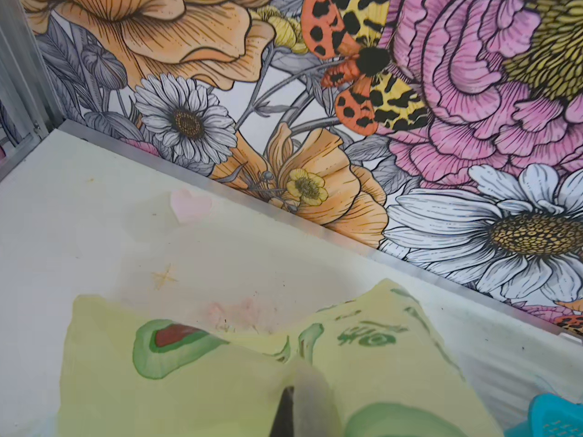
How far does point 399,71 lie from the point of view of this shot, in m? Looks like 0.278 m.
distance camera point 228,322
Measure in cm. Roughly 34.6 cm from the viewpoint.
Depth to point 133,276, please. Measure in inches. I'd say 13.5 in.
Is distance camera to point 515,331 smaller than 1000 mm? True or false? true
